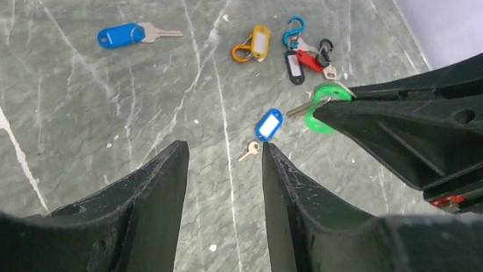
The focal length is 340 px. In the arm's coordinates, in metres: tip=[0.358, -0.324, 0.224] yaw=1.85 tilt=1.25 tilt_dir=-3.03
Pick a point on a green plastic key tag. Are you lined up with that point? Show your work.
Green plastic key tag: pixel (319, 127)
Where the gripper would land if lowered straight down: (141, 192)
Offset right in the image ≈ 0.079 m
Offset up in the image ≈ 0.032 m
Image right, in the arm's axes = (cos(yaw), sin(yaw)) = (cos(1.85), sin(1.85)) = (-0.276, 0.961)
Image up, in the arm's axes = (-sin(yaw), cos(yaw)) = (-0.961, -0.276)
Move = offset right × image right + offset up × image up = 0.079 × (-0.276, 0.961) + 0.032 × (-0.961, -0.276) = (-0.053, 0.067) m
Target = tip + move = (0.358, -0.324) + (-0.053, 0.067) = (0.305, -0.257) m
Distance to move = √((-0.053)² + 0.067²) = 0.085 m
Lined up (within 0.02 m)? 0.085 ≥ 0.02, so no
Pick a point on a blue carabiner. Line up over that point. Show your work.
Blue carabiner: pixel (293, 30)
Where the gripper would land if lowered straight down: (141, 192)
Offset right in the image ≈ 0.179 m
Offset up in the image ≈ 0.221 m
Image right, in the arm's axes = (cos(yaw), sin(yaw)) = (cos(1.85), sin(1.85)) = (-0.276, 0.961)
Image up, in the arm's axes = (-sin(yaw), cos(yaw)) = (-0.961, -0.276)
Move = offset right × image right + offset up × image up = 0.179 × (-0.276, 0.961) + 0.221 × (-0.961, -0.276) = (-0.262, 0.111) m
Target = tip + move = (0.358, -0.324) + (-0.262, 0.111) = (0.096, -0.213) m
Distance to move = √((-0.262)² + 0.111²) = 0.285 m
Already lined up (within 0.02 m)? 0.285 ≥ 0.02, so no
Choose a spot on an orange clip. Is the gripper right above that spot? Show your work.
Orange clip: pixel (239, 59)
Where the gripper would land if lowered straight down: (141, 192)
Offset right in the image ≈ 0.099 m
Offset up in the image ≈ 0.162 m
Image right, in the arm's axes = (cos(yaw), sin(yaw)) = (cos(1.85), sin(1.85)) = (-0.276, 0.961)
Image up, in the arm's axes = (-sin(yaw), cos(yaw)) = (-0.961, -0.276)
Move = offset right × image right + offset up × image up = 0.099 × (-0.276, 0.961) + 0.162 × (-0.961, -0.276) = (-0.183, 0.050) m
Target = tip + move = (0.358, -0.324) + (-0.183, 0.050) = (0.175, -0.274) m
Distance to move = √((-0.183)² + 0.050²) = 0.190 m
Lined up (within 0.02 m)? 0.190 ≥ 0.02, so no
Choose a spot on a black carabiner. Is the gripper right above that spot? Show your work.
Black carabiner: pixel (325, 52)
Where the gripper would land if lowered straight down: (141, 192)
Offset right in the image ≈ 0.231 m
Offset up in the image ≈ 0.202 m
Image right, in the arm's axes = (cos(yaw), sin(yaw)) = (cos(1.85), sin(1.85)) = (-0.276, 0.961)
Image up, in the arm's axes = (-sin(yaw), cos(yaw)) = (-0.961, -0.276)
Move = offset right × image right + offset up × image up = 0.231 × (-0.276, 0.961) + 0.202 × (-0.961, -0.276) = (-0.258, 0.166) m
Target = tip + move = (0.358, -0.324) + (-0.258, 0.166) = (0.100, -0.158) m
Distance to move = √((-0.258)² + 0.166²) = 0.307 m
Lined up (within 0.02 m)? 0.307 ≥ 0.02, so no
